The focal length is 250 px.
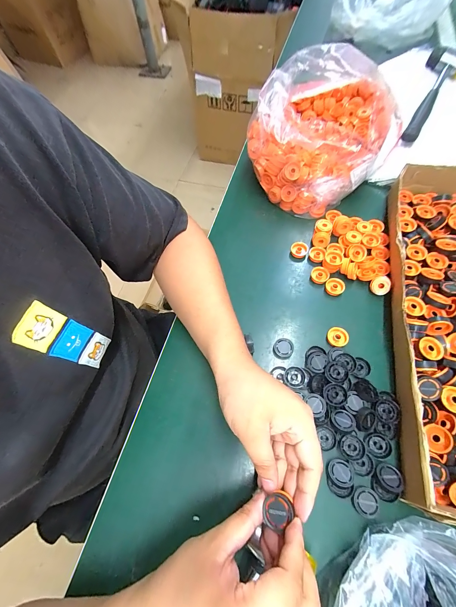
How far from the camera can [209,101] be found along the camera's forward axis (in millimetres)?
1510

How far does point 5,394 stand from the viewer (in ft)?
0.647

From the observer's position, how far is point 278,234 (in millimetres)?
434

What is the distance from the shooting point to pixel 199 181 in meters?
1.707

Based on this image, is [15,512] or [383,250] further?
[383,250]

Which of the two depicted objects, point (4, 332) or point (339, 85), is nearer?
point (4, 332)

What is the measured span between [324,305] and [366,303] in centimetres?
5.6

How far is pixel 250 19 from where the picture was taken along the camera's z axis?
1192 millimetres

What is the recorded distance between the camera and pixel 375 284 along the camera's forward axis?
1.157ft

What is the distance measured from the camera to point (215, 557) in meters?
0.182

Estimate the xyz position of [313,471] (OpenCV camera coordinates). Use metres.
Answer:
(0.071, 0.140, 0.210)

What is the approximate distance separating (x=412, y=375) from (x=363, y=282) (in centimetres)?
14.4

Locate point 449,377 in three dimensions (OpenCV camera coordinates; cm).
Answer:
(24.1, 8.1, 27.6)

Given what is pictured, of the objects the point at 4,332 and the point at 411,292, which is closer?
the point at 4,332

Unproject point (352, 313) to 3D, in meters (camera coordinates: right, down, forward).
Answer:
(0.174, 0.015, 0.353)

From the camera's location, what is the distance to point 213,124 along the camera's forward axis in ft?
5.223

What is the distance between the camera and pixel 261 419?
21.9cm

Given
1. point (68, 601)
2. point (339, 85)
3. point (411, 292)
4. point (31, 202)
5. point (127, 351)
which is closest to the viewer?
point (31, 202)

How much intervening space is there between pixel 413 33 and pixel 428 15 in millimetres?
37

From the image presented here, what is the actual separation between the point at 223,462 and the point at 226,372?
119mm

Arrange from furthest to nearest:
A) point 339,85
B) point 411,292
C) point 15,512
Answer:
point 339,85 → point 411,292 → point 15,512

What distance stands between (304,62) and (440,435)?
48.2 centimetres

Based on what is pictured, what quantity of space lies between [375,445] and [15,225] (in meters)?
0.385
